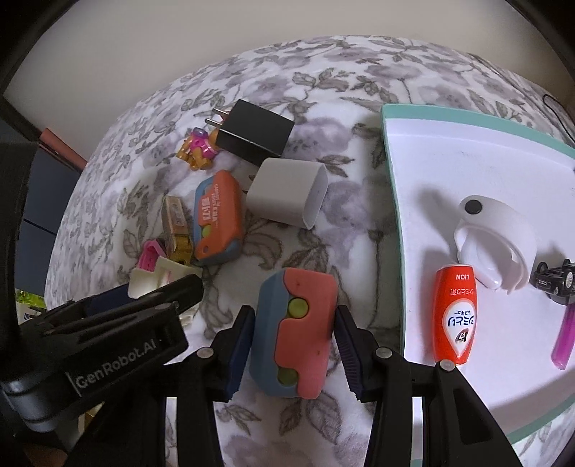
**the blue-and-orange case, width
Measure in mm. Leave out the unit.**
39

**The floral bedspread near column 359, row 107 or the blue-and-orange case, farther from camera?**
floral bedspread

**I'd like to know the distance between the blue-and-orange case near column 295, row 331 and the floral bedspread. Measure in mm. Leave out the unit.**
186

